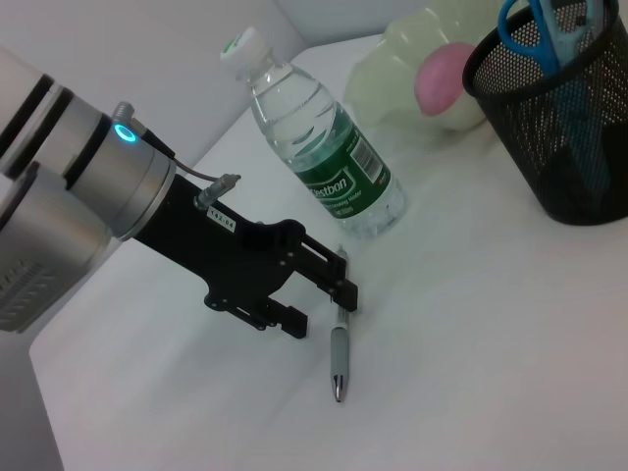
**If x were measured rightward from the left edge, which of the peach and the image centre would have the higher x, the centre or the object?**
the object

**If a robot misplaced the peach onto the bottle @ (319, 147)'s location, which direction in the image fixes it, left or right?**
right

